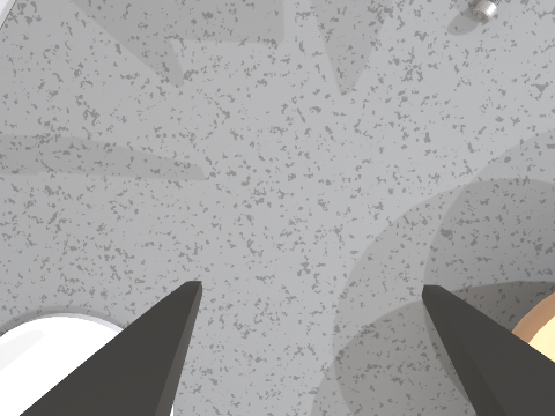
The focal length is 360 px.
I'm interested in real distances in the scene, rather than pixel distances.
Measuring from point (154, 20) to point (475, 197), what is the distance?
0.507 feet

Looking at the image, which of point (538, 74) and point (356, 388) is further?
point (356, 388)

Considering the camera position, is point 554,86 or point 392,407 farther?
point 392,407

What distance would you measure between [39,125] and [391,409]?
205 mm

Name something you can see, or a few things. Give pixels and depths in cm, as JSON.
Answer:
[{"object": "coaster", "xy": [38, 361], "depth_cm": 16.7}, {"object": "bolt", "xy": [488, 5], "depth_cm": 13.4}]

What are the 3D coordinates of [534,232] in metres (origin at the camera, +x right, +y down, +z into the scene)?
(0.112, 0.011, 0.155)

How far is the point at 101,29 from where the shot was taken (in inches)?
5.80

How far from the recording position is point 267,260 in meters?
0.16

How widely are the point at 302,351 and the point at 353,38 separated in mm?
140

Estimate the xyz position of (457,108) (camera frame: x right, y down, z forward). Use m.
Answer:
(0.075, -0.042, 0.148)

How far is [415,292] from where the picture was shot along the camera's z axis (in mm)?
161

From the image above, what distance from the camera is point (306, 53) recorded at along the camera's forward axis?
146mm

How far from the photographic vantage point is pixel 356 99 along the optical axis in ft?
0.49

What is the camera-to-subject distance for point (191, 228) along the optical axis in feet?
0.52

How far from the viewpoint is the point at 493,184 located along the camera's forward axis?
15.2cm

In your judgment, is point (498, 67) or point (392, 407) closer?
point (498, 67)

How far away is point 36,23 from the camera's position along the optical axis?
0.15 meters

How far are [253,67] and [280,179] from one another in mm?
48
